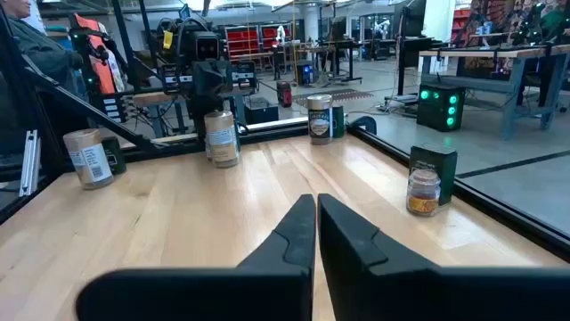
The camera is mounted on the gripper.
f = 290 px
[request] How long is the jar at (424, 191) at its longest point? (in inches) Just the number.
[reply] 2.4
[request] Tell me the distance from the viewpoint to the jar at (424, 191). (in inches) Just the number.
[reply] 15.2
